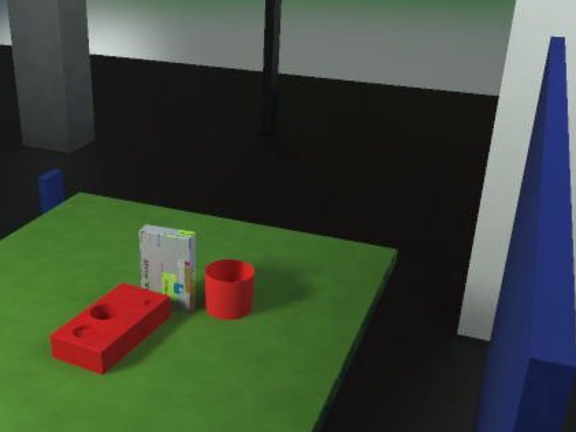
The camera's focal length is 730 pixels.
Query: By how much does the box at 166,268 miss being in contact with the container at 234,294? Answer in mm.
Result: approximately 14 millimeters
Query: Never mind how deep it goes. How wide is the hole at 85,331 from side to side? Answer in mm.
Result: approximately 35 millimeters
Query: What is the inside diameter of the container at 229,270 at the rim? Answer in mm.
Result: approximately 73 millimeters
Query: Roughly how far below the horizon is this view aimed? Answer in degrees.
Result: approximately 23 degrees
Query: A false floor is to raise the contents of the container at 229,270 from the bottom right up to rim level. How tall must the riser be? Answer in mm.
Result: approximately 60 millimeters
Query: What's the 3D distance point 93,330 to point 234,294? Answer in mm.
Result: approximately 212 millimeters
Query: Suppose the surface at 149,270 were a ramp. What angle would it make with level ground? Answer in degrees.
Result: approximately 90 degrees
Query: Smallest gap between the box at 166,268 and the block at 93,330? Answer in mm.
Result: approximately 10 millimeters
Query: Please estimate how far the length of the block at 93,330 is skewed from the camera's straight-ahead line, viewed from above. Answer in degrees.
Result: approximately 22 degrees
